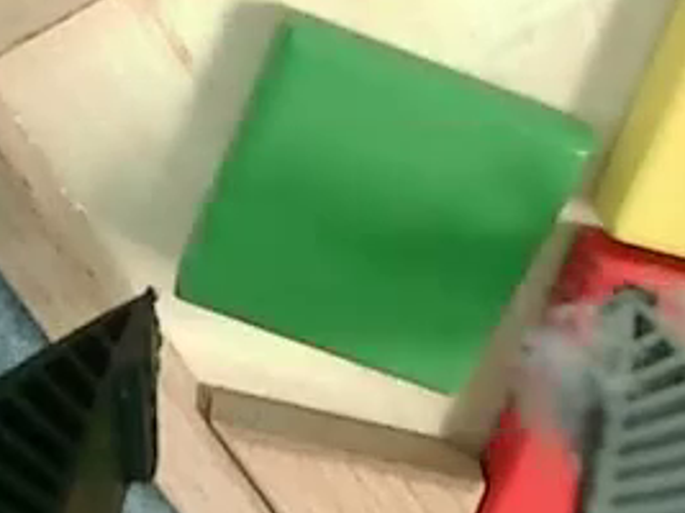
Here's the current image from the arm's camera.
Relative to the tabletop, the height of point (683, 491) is 50 millimeters.
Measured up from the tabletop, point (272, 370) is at 0 millimeters.
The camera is 125 millimeters above the tabletop.
